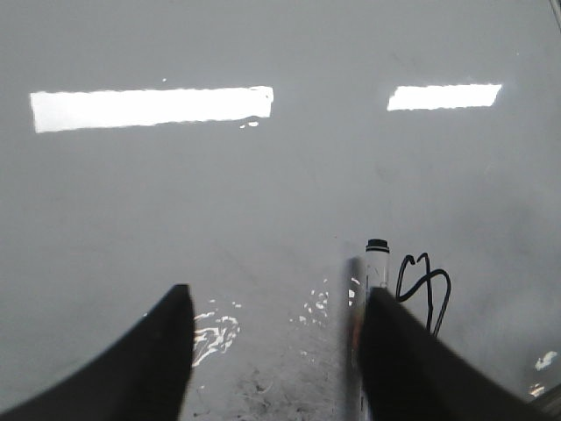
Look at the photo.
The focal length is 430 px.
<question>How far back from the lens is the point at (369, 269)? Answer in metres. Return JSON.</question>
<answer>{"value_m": 0.293}</answer>
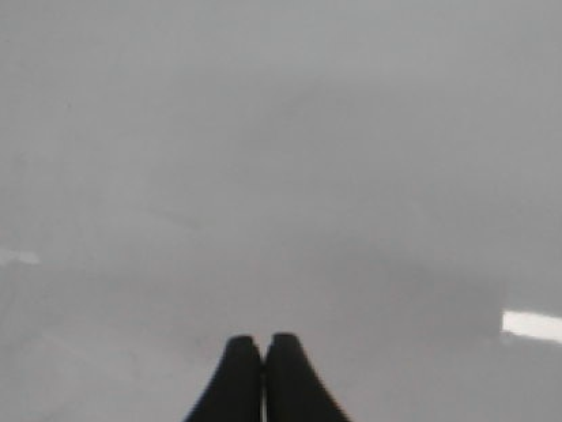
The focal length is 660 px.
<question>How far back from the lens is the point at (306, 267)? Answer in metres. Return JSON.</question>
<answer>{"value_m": 0.263}</answer>
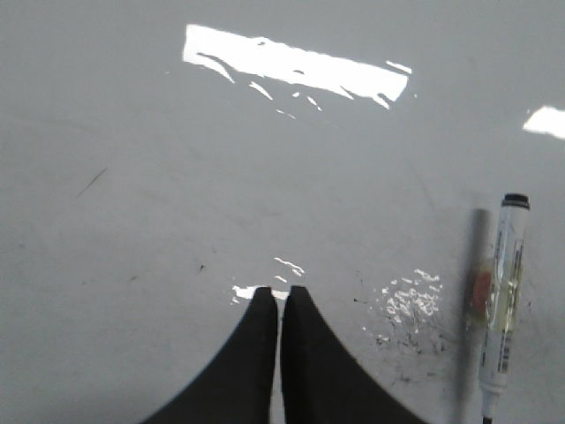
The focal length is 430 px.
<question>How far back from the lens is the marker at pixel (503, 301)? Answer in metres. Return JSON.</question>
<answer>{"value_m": 0.271}</answer>
